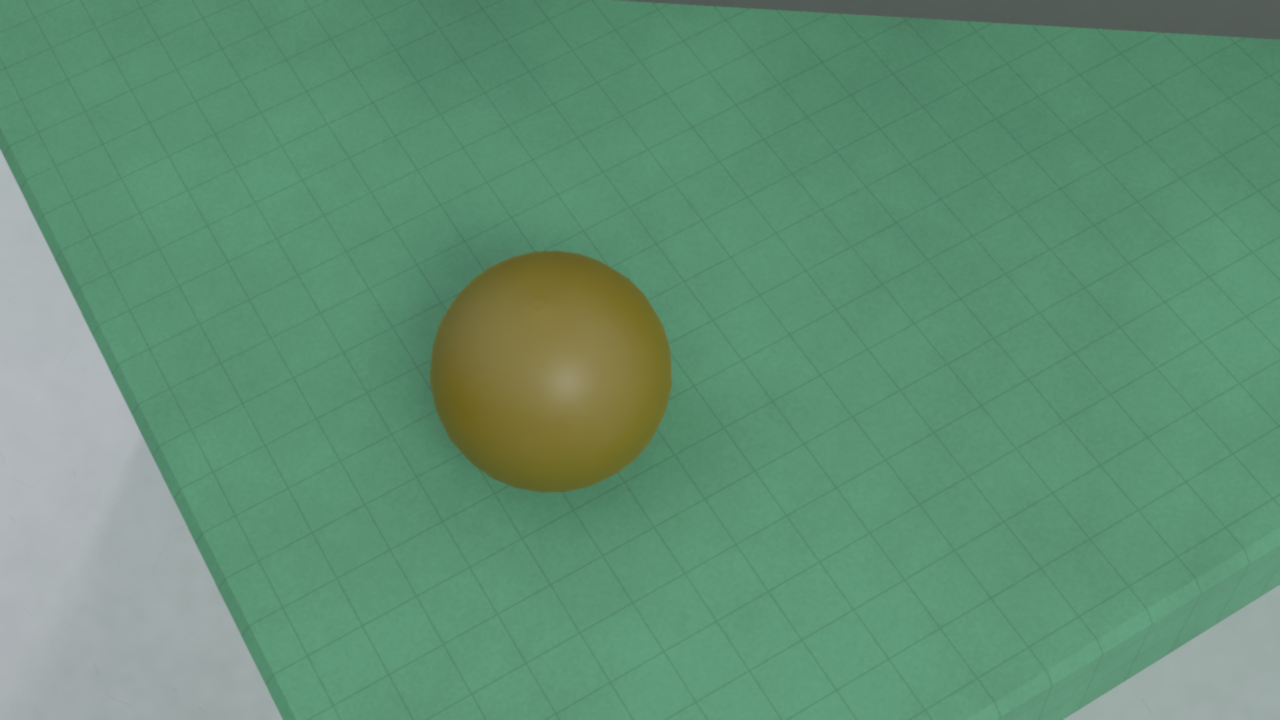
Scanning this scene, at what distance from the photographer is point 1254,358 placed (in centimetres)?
30.2

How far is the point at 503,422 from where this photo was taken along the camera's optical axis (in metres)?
0.27

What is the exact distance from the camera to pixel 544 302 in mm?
269

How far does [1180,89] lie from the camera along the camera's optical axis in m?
0.33

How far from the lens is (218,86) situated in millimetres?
349

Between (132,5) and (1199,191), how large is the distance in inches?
8.58

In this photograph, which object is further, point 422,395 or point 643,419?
point 422,395

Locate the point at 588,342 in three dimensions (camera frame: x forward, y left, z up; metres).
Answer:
(0.267, 0.008, 0.003)

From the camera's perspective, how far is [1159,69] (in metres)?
0.34

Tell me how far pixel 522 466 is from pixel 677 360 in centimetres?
4.7

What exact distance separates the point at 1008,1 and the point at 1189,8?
0.03 meters

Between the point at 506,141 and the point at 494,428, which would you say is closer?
the point at 494,428

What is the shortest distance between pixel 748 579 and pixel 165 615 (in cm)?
104.9

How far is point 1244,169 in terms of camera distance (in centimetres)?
32.3

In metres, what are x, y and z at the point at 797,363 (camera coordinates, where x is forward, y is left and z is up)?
(0.307, -0.028, -0.001)

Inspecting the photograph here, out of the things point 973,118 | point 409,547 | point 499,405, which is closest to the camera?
point 499,405

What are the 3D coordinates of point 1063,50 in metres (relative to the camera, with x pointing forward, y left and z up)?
(0.341, -0.083, 0.061)

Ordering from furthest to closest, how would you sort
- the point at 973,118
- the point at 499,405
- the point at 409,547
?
the point at 973,118 > the point at 409,547 > the point at 499,405

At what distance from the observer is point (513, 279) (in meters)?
0.27

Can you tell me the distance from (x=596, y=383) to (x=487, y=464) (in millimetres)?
24

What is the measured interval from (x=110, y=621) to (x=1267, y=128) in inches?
42.67

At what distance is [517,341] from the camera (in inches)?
10.50
